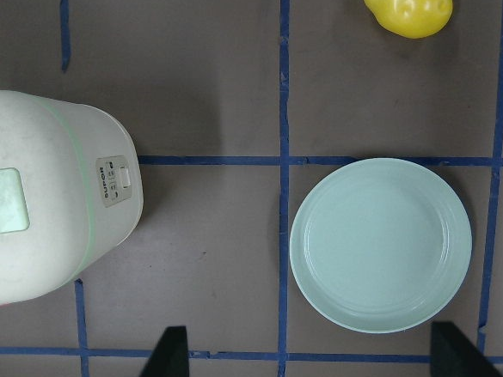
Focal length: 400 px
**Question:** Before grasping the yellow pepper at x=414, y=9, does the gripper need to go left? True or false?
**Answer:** false

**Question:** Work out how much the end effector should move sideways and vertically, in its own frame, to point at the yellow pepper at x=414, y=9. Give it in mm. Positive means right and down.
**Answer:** (122, -212)

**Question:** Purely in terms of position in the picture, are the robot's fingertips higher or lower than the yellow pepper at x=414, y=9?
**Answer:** lower

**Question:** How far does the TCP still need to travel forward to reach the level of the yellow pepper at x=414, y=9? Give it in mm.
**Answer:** 250

